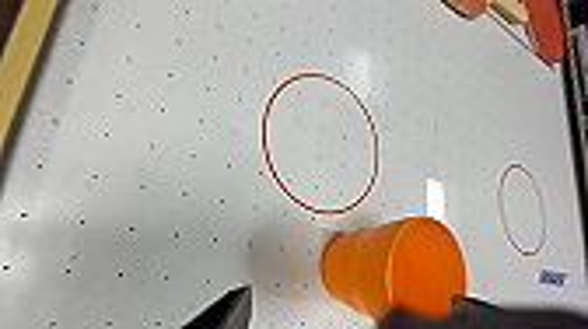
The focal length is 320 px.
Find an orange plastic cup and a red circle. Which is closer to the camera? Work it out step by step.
Orange plastic cup: pixel (383, 271), depth ≈ 18.3 cm
Red circle: pixel (306, 75), depth ≈ 27.7 cm
Depths: 18.3 < 27.7
Closer: orange plastic cup
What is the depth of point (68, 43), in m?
0.186
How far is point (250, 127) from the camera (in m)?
0.239
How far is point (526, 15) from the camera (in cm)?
50.6
